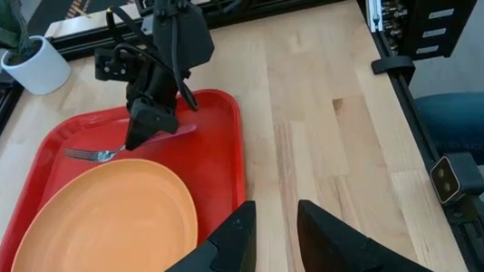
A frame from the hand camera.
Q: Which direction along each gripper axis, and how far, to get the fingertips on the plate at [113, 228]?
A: left by 201 millimetres; down by 165 millimetres; forward by 256 millimetres
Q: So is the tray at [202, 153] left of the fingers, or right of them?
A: left
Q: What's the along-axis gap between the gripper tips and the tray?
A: approximately 329 millimetres
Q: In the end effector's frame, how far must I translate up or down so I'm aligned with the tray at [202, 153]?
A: down by 79 millimetres
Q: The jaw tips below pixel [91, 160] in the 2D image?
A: yes
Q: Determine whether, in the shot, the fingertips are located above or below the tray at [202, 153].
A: below
